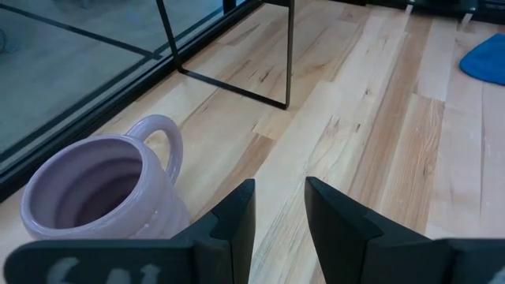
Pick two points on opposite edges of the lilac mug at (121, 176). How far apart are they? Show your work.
Actual size ~ 11.8 cm
Endpoints: (31, 178), (177, 176)
Size in the image = sqrt((177 - 31)**2 + (178 - 176)**2) = 146 px
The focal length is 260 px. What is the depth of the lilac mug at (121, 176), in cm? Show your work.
Distance = focal length * actual size / size in the image = 260 * 11.8 / 146 = 21.0 cm
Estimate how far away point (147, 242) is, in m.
0.035
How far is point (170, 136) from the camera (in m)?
0.251
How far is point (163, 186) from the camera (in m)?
0.183
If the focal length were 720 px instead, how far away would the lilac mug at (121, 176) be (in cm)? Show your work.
Distance = focal length * actual size / size in the image = 720 * 11.8 / 146 = 58.2 cm
